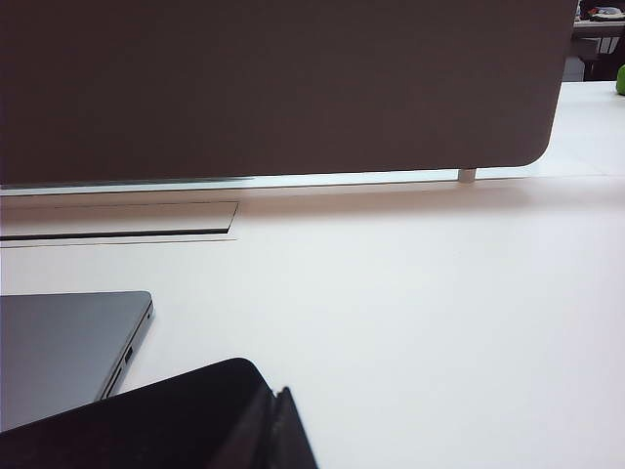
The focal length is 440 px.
Is the gap between the fingertips and the phone at (138, 421) smaller than 0.092 m? no
